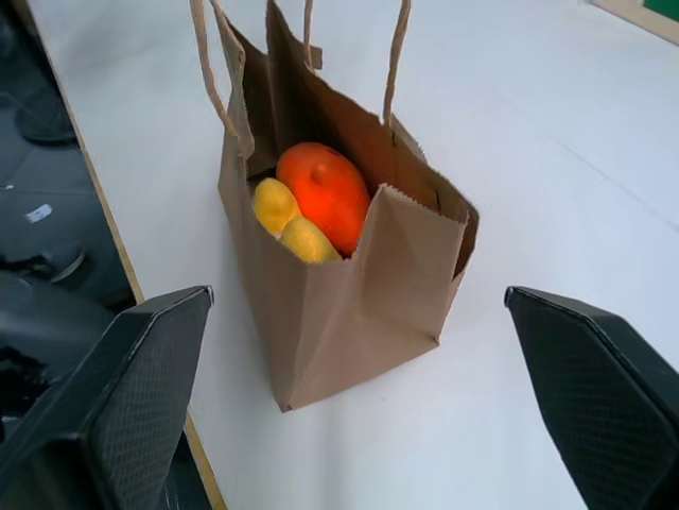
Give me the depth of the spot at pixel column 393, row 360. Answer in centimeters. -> 26.1 centimeters
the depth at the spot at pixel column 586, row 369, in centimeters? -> 7.2 centimeters
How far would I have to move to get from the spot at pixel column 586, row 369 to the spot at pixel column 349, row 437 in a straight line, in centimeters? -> 20.9 centimeters
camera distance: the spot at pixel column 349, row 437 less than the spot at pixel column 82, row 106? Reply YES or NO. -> YES
